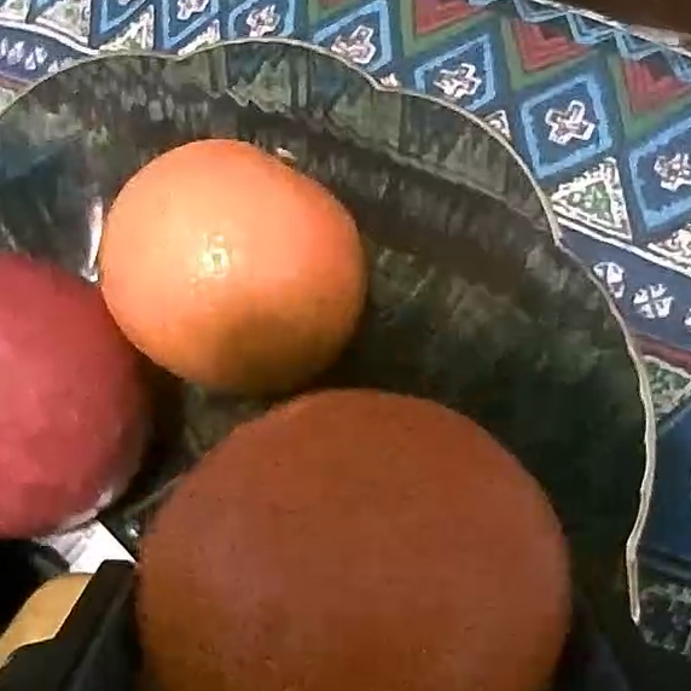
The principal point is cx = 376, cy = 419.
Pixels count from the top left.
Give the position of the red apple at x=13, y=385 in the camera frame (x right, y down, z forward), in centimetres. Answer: -7.1, -0.1, 14.7
